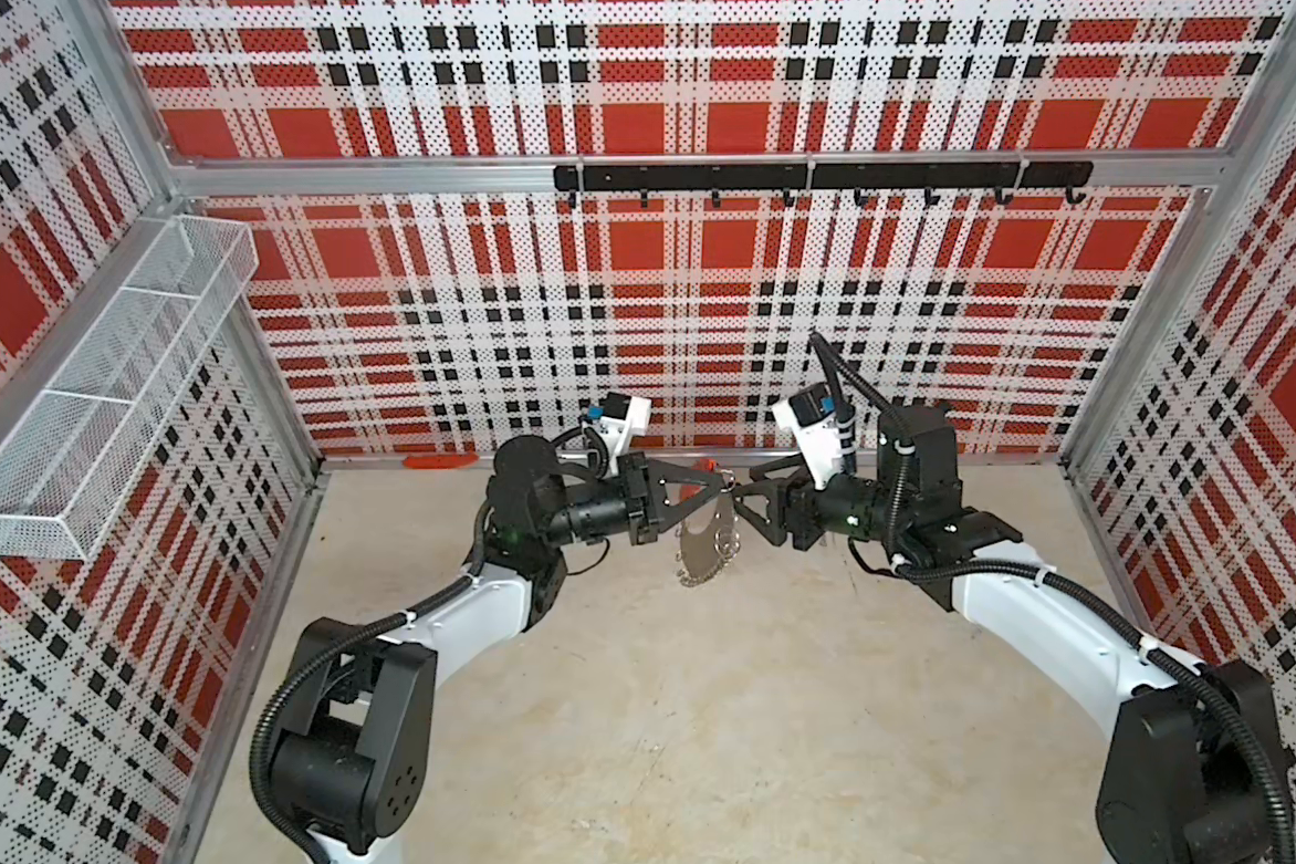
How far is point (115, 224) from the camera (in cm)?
86.1
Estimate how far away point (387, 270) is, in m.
1.04
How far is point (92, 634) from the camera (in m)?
0.81
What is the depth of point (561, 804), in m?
0.90
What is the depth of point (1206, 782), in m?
0.49
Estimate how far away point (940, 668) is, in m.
1.01
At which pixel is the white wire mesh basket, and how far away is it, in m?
(54, 490), 0.698 m
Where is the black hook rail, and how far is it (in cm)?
(1005, 177), 90.5 cm
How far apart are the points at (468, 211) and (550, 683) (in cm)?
58.3
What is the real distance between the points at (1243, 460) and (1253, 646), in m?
0.21
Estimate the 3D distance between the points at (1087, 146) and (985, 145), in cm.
11.3
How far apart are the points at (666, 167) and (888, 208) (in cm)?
28.3
